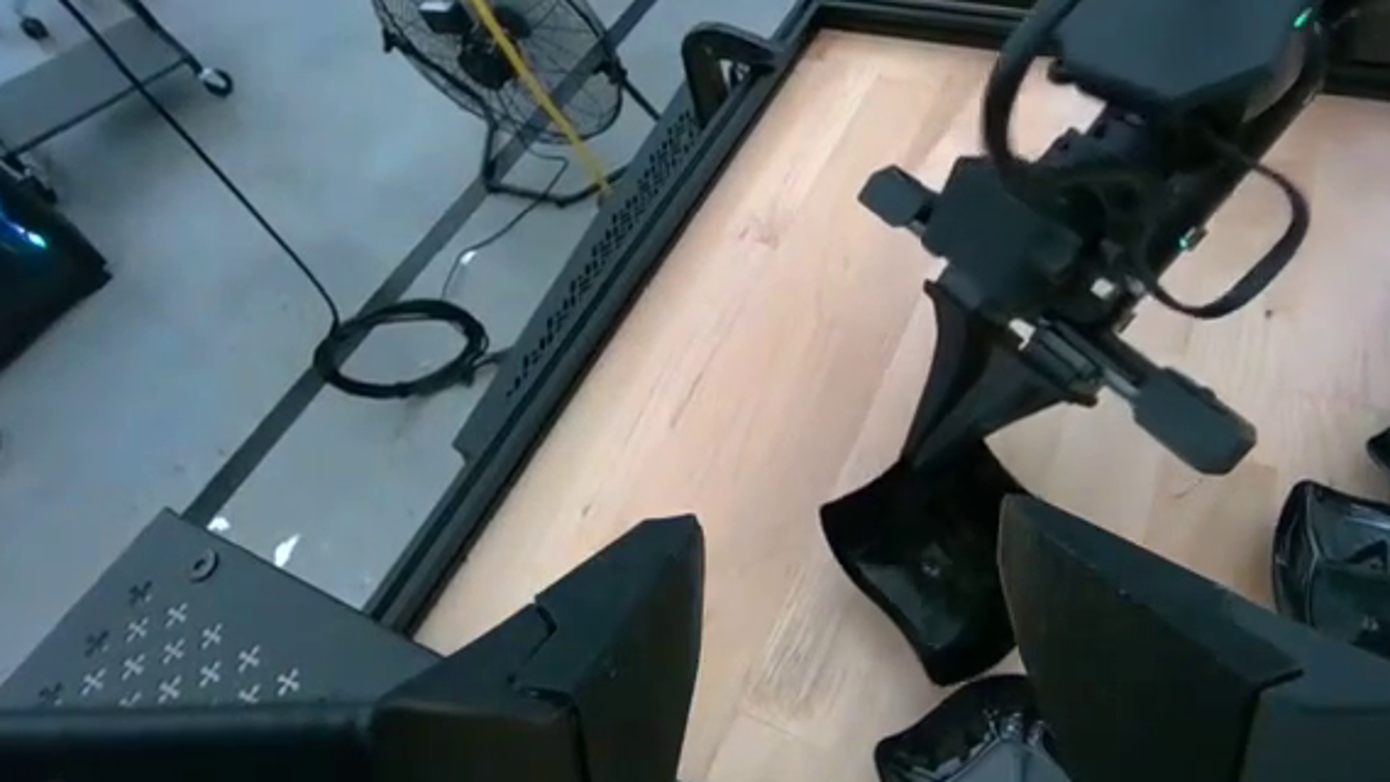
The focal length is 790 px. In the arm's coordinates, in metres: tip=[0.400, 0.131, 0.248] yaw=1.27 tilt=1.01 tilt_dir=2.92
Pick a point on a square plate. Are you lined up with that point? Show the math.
Square plate: at (924, 577)
Spot straight below the gripper: below the picture
Error right in the picture ≈ 0.028 m
Error up in the picture ≈ 0.092 m
Picture right, in the arm's axes = (cos(yaw), sin(yaw)) = (cos(1.27), sin(1.27)) = (0.296, 0.955)
Picture up, in the arm's axes = (-sin(yaw), cos(yaw)) = (-0.955, 0.296)
Move = error right × picture right + error up × picture up = 0.028 × (0.296, 0.955) + 0.092 × (-0.955, 0.296) = (-0.080, 0.054) m
Goal = tip + move = (0.400, 0.131) + (-0.080, 0.054) = (0.320, 0.185) m
Distance to move = √((-0.080)² + 0.054²) = 0.097 m
Lined up (within 0.02 m)? 0.097 ≥ 0.02, so no
